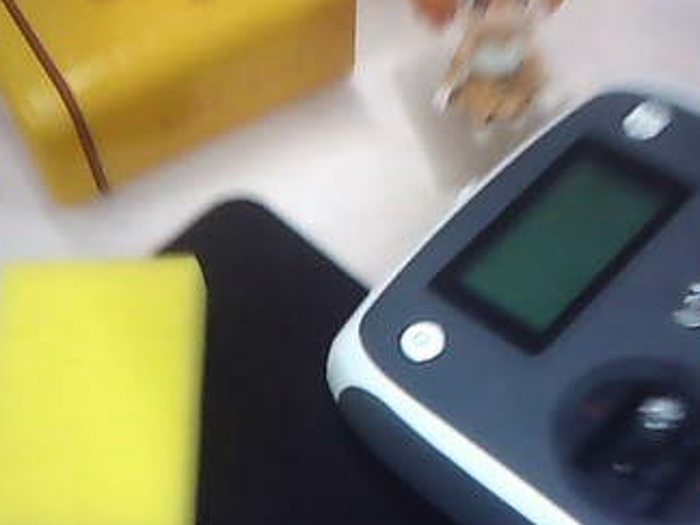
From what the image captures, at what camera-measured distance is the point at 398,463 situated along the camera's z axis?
30.5cm

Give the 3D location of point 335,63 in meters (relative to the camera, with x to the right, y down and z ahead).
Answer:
(-0.006, -0.080, 0.407)

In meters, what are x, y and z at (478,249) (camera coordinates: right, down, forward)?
(0.042, -0.004, 0.326)

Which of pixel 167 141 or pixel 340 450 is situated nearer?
pixel 340 450

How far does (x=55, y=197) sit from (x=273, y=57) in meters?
0.100

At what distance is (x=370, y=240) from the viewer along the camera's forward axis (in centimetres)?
38.1

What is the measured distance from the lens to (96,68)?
0.349m

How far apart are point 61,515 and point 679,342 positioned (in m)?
0.192

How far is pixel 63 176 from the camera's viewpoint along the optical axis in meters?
0.368

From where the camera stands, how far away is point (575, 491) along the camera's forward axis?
27.3 cm

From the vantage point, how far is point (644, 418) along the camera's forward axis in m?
0.283

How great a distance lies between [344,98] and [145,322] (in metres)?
0.147

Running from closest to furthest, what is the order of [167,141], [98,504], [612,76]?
1. [98,504]
2. [167,141]
3. [612,76]

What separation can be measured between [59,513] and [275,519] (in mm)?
71

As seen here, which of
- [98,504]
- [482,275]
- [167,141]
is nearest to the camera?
[98,504]

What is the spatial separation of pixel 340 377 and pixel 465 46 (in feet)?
0.440

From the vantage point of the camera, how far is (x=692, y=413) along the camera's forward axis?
28.3 cm

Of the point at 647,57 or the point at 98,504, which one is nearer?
the point at 98,504

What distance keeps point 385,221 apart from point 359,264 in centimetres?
2.2

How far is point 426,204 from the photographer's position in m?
0.391

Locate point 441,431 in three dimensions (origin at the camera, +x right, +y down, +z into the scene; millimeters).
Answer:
(27, 50, 288)

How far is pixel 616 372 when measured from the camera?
292mm

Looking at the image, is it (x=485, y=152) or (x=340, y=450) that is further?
(x=485, y=152)
